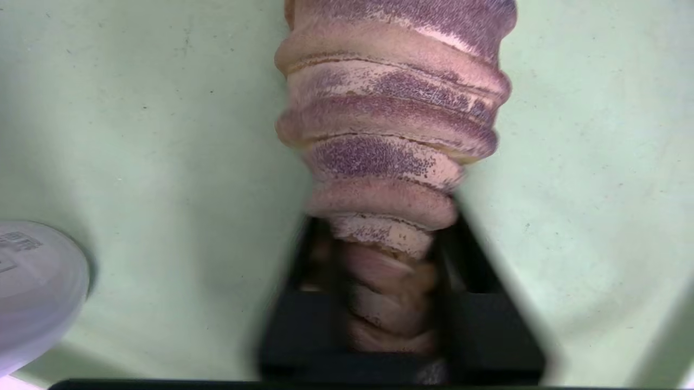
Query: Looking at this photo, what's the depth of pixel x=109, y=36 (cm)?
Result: About 11.3 cm.
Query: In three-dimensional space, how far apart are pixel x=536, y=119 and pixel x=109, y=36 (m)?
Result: The distance is about 0.149 m.
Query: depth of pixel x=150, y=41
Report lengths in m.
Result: It's about 0.114 m away.
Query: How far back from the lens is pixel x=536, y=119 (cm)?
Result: It's roughly 12.7 cm from the lens.
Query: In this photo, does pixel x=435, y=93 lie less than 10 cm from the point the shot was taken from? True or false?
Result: true
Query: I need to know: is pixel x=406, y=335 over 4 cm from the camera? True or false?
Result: true
